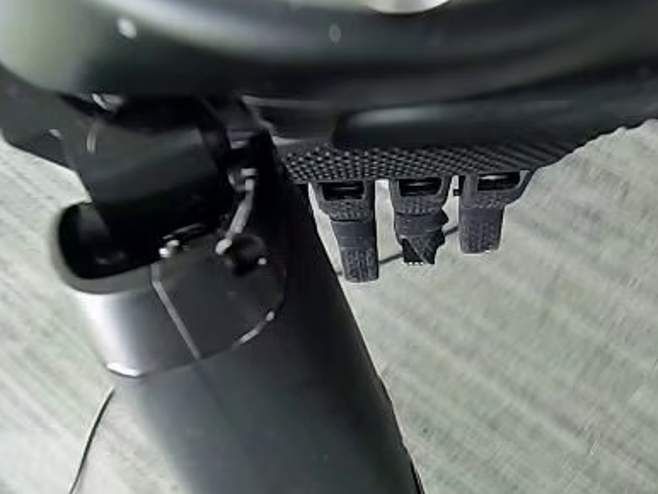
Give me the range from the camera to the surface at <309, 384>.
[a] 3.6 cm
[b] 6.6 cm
b
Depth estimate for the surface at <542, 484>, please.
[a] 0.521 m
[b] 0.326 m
a
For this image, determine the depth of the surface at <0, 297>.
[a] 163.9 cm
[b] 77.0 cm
b
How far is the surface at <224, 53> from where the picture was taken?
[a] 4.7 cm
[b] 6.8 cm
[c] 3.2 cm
a
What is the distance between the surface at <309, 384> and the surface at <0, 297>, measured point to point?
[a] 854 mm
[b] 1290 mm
a
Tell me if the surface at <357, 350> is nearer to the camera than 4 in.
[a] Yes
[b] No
a
